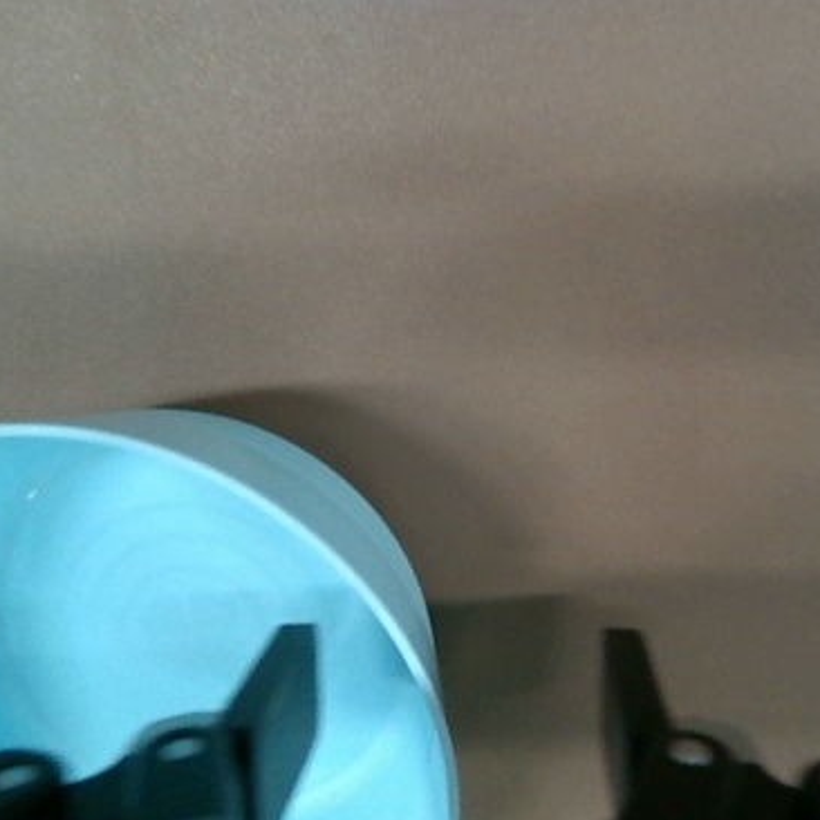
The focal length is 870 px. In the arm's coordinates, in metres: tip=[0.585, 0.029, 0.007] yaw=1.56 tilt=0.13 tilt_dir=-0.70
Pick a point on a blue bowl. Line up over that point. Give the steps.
Blue bowl: pixel (68, 621)
Spot straight below the gripper: (469, 651)
Error right in the picture ≈ -0.081 m
Error up in the picture ≈ 0.005 m
Picture right, in the arm's axes = (cos(yaw), sin(yaw)) = (cos(1.56), sin(1.56)) = (0.011, 1.000)
Picture up, in the arm's axes = (-sin(yaw), cos(yaw)) = (-1.000, 0.011)
Move = error right · picture right + error up · picture up = -0.081 · (0.011, 1.000) + 0.005 · (-1.000, 0.011) = (-0.006, -0.081) m
Goal = tip + move = (0.585, 0.029) + (-0.006, -0.081) = (0.579, -0.052) m
Length of the move = √((-0.006)² + (-0.081)²) = 0.081 m
Lined up already (within 0.02 m)? 0.081 ≥ 0.02, so no
